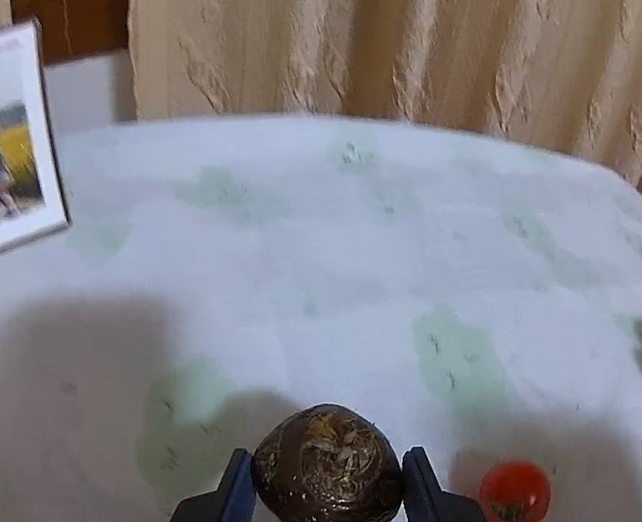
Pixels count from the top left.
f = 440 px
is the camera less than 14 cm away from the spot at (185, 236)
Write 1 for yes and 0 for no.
0
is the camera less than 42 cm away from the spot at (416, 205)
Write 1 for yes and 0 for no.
1
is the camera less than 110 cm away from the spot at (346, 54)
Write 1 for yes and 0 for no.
1
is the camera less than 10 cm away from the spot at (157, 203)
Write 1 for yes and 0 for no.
0
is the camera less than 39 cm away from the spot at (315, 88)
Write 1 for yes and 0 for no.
0
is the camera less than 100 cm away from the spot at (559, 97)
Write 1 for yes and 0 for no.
1
